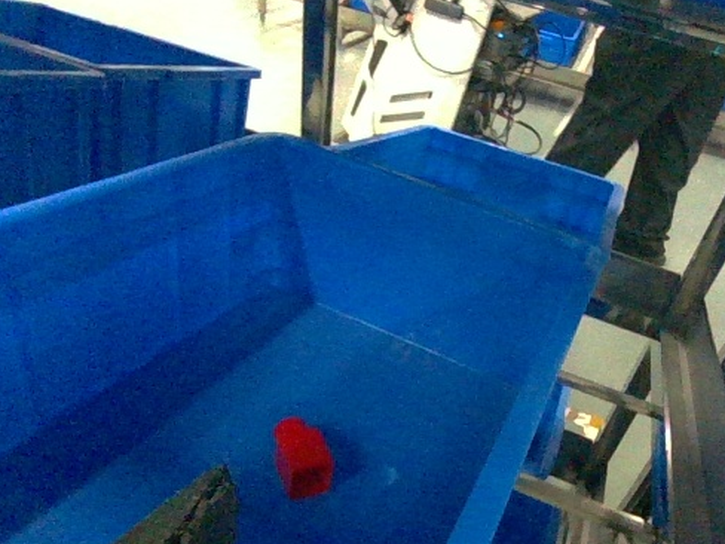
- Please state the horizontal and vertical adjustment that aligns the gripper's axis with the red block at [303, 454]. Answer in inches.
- Left by 3.9 in, down by 7.9 in.
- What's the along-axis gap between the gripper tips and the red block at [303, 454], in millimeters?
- 252 mm.
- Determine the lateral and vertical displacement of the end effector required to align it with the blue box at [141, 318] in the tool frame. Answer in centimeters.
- Left by 24.0 cm, down by 14.1 cm.
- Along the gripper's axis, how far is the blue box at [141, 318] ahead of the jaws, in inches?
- 13.5 in.
